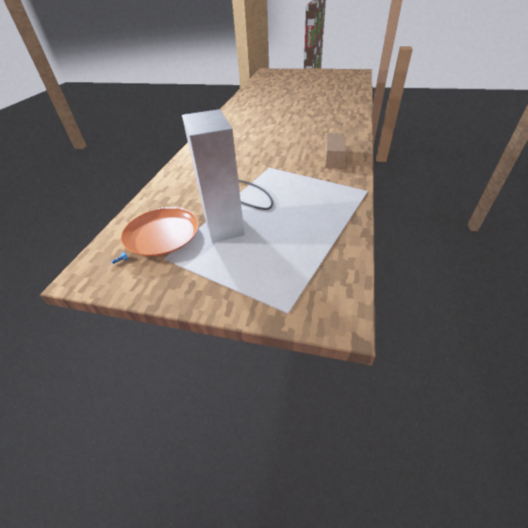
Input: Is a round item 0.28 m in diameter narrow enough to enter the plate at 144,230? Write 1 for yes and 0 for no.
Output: 0
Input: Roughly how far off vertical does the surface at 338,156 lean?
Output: approximately 0°
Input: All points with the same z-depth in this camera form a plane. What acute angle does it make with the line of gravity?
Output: approximately 44°
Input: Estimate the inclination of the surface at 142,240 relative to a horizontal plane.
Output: approximately 0°
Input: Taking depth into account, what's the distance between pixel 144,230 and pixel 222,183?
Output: approximately 0.21 m
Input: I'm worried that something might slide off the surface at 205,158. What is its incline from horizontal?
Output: approximately 90°
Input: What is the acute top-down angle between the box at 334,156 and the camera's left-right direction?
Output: approximately 82°
